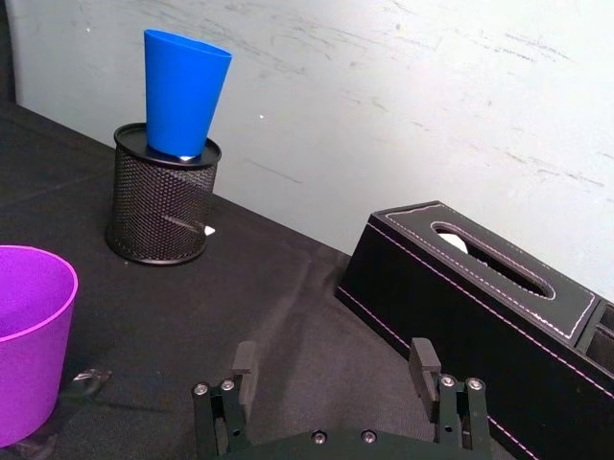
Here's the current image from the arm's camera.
How long is it, the blue cup at (186, 69)?

about 9.3 cm

the blue cup at (186, 69) how wide

about 5.2 cm

Camera distance of the purple cup at (36, 280)?

about 19.3 cm

